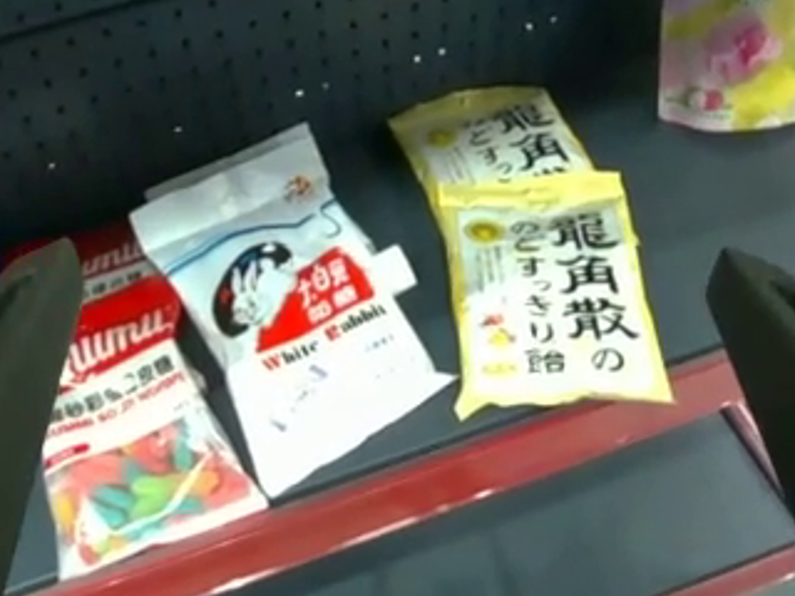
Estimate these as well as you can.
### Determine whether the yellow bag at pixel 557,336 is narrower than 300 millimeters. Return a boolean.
True

